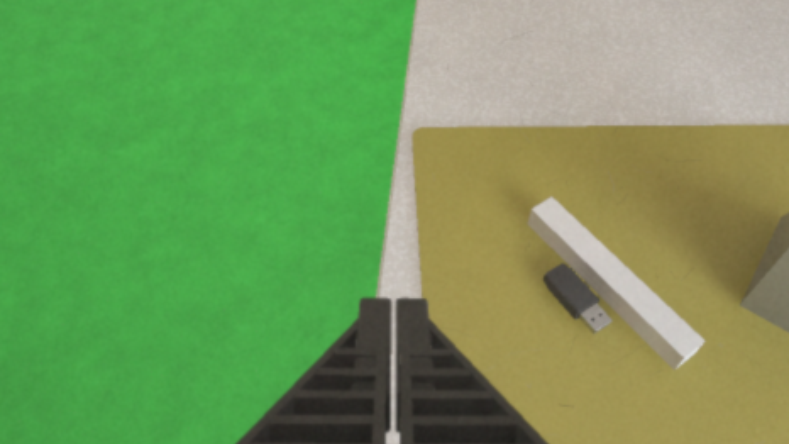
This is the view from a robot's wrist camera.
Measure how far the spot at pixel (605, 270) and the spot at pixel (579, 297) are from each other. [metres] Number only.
0.02

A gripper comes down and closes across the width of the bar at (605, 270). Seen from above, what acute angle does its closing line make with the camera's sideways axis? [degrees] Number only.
38

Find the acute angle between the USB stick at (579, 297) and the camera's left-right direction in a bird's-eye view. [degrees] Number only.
58

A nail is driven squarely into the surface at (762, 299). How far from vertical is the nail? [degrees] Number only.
90

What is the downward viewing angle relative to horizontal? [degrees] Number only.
55

